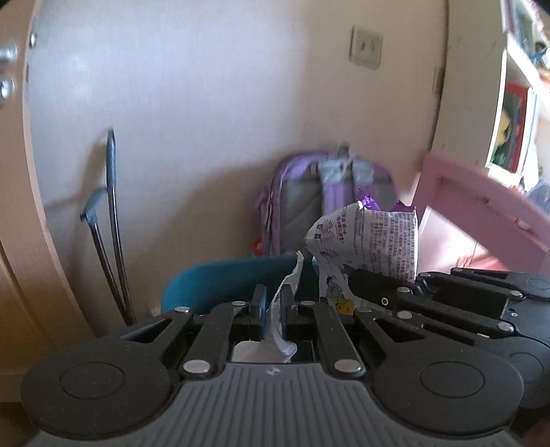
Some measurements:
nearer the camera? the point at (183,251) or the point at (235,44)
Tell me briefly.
Going with the point at (235,44).
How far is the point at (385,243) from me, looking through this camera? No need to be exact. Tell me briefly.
Maybe 6 inches.
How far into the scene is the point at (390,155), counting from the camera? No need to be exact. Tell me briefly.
About 24 inches.
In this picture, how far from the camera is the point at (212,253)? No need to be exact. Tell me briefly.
24 inches from the camera.
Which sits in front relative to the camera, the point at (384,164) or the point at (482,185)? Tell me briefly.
The point at (482,185) is in front.
